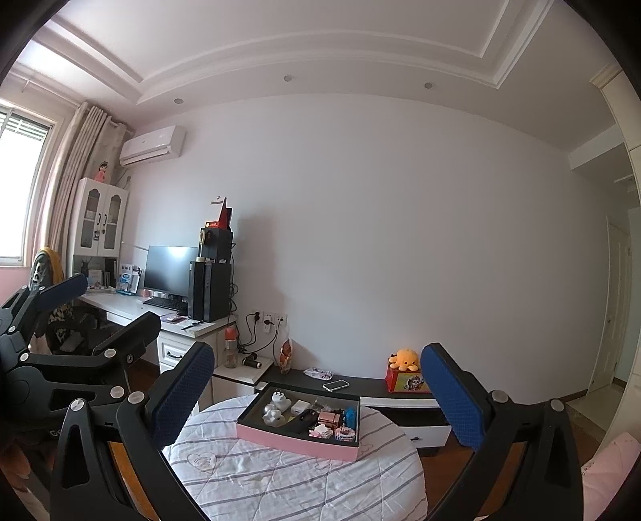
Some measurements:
[request] Given the round table near (280,481) and pixel (415,420), return the one closer to the camera.
[reply] the round table near (280,481)
[request] Looking at this photo, what's the depth of pixel (111,298)? Say it as you would aloud.
[reply] one hundred forty-seven centimetres
[request] Estimate the camera's range to pixel (310,244). Say it as you would aloud.
[reply] one hundred sixty-one centimetres
[request] For this image, determine the depth of pixel (278,134). Say it as you would aloud.
[reply] one hundred sixty-six centimetres
[request] Depth of pixel (339,444) from the viewer? Say it as you would aloud.
[reply] forty-two centimetres
[request] Need depth of pixel (136,122) from the camera. Say it as you would aloud.
[reply] one hundred seventy-five centimetres
